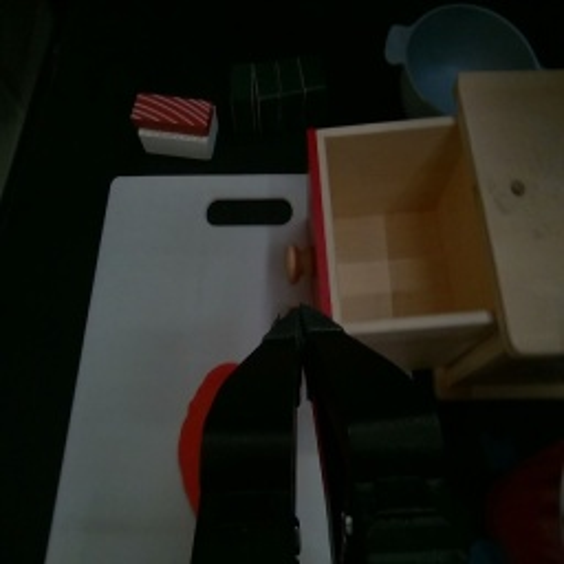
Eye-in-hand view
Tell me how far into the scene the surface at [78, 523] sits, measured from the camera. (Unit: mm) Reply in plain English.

Roughly 252 millimetres.

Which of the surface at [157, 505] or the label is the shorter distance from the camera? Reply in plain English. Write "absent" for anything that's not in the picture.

absent

